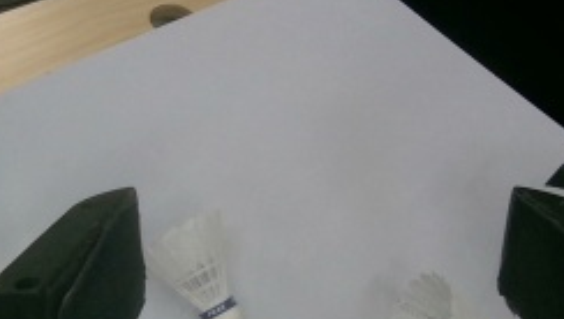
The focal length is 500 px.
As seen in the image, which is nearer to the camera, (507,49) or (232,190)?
(232,190)

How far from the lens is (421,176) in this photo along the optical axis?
1.522 feet

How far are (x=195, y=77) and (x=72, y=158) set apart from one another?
13.5cm

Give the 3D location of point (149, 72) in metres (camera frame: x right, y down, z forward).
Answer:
(-0.118, -0.076, 0.445)

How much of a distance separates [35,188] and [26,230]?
0.110 feet

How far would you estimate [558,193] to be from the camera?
50.2 cm

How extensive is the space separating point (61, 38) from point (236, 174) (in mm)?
220

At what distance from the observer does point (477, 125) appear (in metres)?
0.527

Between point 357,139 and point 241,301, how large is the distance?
0.195 metres

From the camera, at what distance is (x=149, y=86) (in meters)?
0.436

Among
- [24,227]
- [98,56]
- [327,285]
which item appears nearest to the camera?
[24,227]

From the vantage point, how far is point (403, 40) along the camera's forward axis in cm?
57.5

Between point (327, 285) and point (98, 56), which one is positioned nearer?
point (327, 285)

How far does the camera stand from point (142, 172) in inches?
15.13

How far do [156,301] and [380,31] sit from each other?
39.3 centimetres

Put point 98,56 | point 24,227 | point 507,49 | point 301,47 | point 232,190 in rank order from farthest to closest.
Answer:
1. point 507,49
2. point 301,47
3. point 98,56
4. point 232,190
5. point 24,227

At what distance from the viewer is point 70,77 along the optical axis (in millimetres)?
418

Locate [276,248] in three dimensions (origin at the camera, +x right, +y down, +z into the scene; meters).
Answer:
(-0.004, 0.068, 0.379)

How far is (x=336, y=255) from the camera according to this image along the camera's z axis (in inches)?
15.34

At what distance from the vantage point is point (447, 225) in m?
0.438

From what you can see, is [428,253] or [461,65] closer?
[428,253]

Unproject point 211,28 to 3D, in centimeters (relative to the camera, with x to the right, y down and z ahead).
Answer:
(-7.0, -12.9, 50.0)

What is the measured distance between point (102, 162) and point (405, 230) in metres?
0.252
